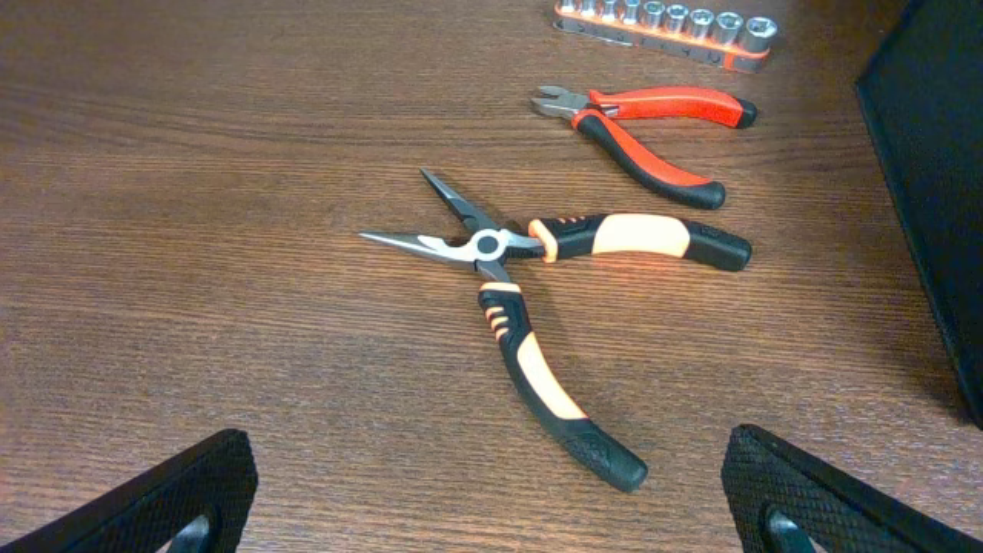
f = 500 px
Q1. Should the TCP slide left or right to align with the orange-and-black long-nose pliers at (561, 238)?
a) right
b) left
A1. a) right

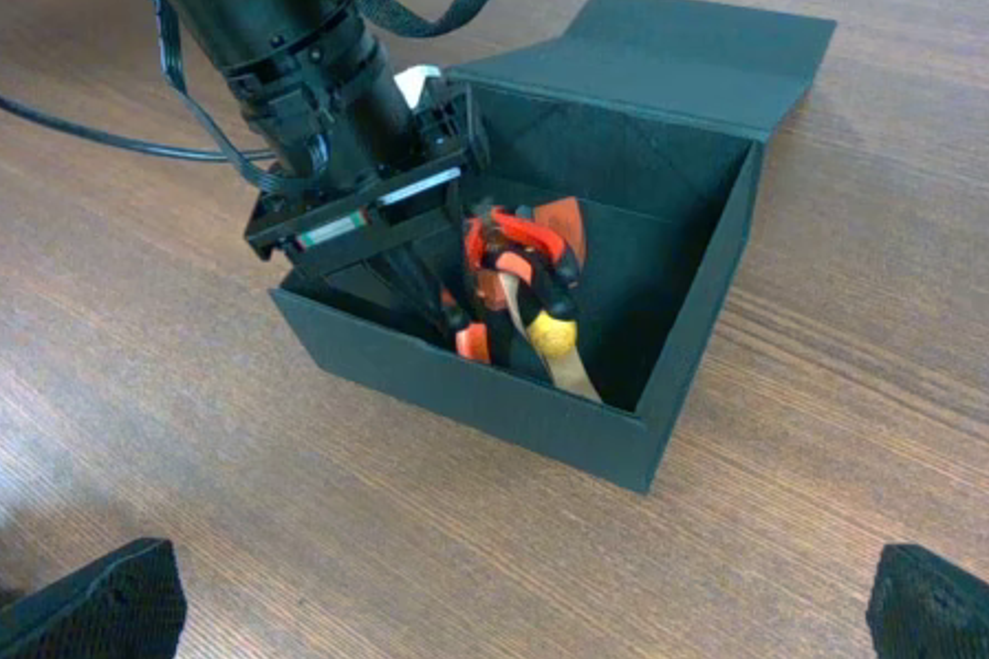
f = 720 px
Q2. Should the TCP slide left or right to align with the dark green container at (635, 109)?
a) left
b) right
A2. b) right

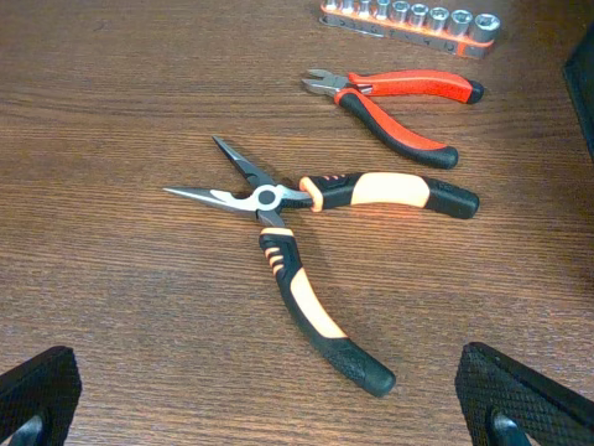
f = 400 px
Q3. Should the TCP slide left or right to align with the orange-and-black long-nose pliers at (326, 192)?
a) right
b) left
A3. a) right

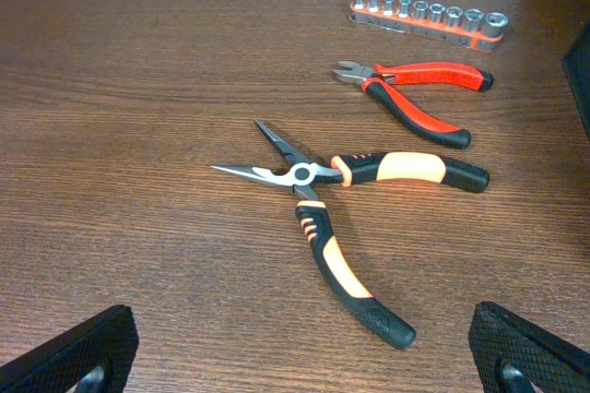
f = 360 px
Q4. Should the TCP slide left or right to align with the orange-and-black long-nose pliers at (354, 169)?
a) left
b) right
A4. b) right

